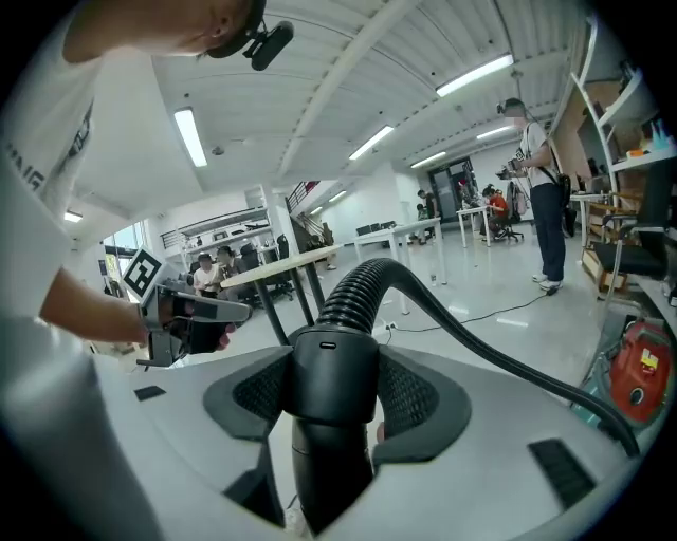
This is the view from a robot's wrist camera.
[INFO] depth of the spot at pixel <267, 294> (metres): 1.20
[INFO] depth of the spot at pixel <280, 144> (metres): 2.66
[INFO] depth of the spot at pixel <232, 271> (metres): 2.29
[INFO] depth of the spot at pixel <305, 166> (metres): 3.91
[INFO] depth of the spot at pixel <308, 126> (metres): 2.13
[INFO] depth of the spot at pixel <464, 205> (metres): 2.64
